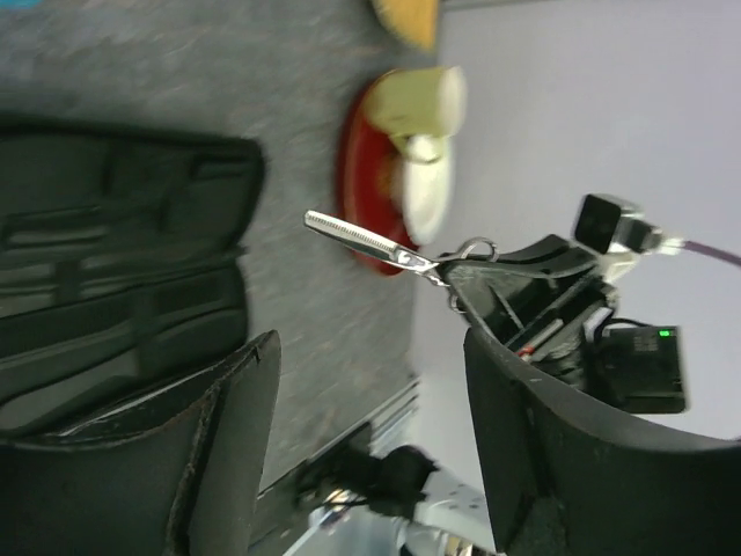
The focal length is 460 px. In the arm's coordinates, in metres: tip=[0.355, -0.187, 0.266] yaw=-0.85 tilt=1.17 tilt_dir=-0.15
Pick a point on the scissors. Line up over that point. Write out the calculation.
Scissors: at (353, 236)
Going straight down, the gripper lands at: (11, 264)
Offset right in the picture ~ 0.095 m
Offset up in the picture ~ 0.015 m
Picture right, in the arm's axes = (cos(yaw), sin(yaw)) = (cos(-0.85), sin(-0.85)) = (0.660, -0.751)
Picture up, in the arm's axes = (-sin(yaw), cos(yaw)) = (0.751, 0.660)
Move = offset right * picture right + offset up * picture up = 0.095 * (0.660, -0.751) + 0.015 * (0.751, 0.660) = (0.074, -0.061) m
Target = tip + move = (0.355, -0.187) + (0.074, -0.061) = (0.429, -0.248) m
Distance to move = sqrt(0.074**2 + (-0.061)**2) = 0.096 m
Lined up before the move (within 0.02 m)? 0.096 >= 0.02, so no
